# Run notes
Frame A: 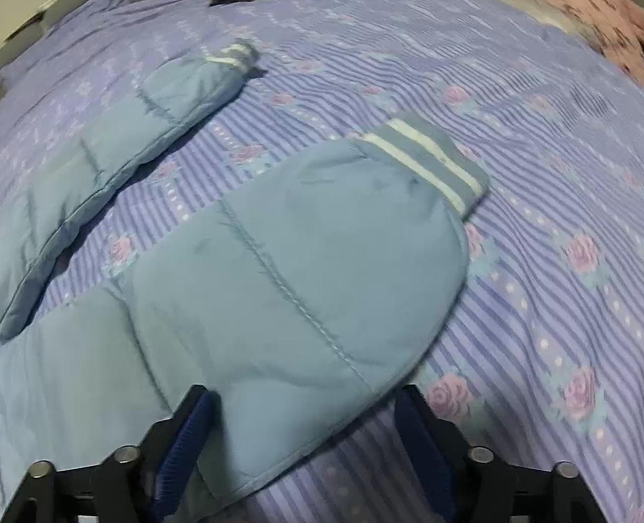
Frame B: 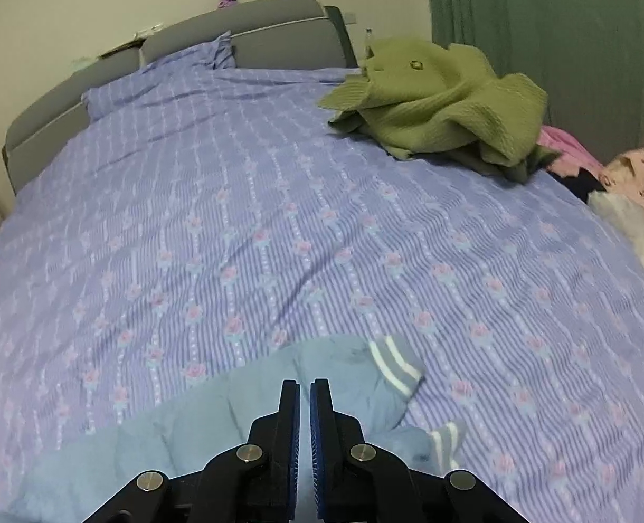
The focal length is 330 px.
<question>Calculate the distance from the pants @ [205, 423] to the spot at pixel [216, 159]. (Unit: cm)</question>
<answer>about 57.9 cm</answer>
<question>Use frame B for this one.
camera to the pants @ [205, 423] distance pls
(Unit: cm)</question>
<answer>about 24.6 cm</answer>
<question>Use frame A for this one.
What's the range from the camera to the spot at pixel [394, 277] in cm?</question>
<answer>about 12.3 cm</answer>
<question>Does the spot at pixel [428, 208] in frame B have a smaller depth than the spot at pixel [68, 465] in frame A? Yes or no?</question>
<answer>no</answer>
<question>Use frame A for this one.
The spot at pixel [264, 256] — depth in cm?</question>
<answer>about 13.9 cm</answer>
